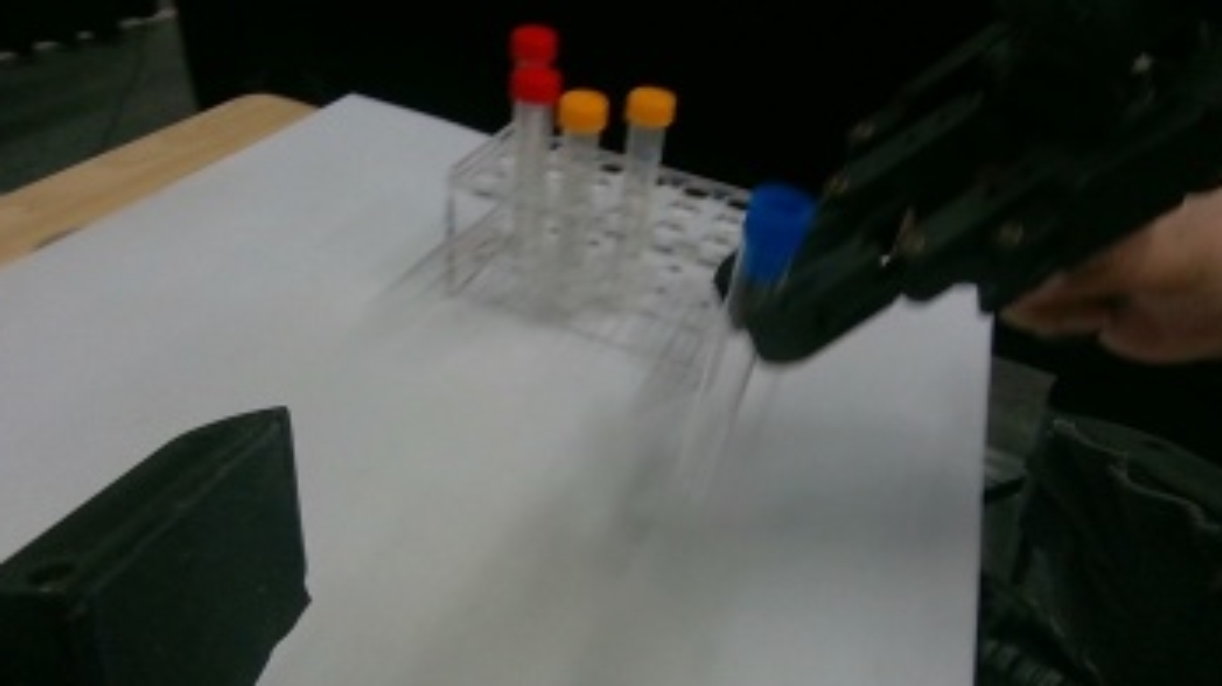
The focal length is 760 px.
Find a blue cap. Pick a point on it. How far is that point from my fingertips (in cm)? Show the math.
Where the fingertips would meet: pixel (652, 427), depth ≈ 11.2 cm
Blue cap: pixel (782, 208), depth ≈ 19.7 cm
Ahead = object depth - fingertip depth = 19.7 - 11.2 = 8.5 cm
Right of the fingertips ≈ 4.1 cm
Down from the fingertips ≈ -5.6 cm
Total distance = √(ahead² + right² + down²) = √(8.5² + 4.1² + (-5.6)²) = 11.0 cm
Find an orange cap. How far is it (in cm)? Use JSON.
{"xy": [649, 99], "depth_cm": 35.4}
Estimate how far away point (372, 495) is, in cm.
31.6
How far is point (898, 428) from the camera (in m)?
0.39
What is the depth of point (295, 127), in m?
0.56
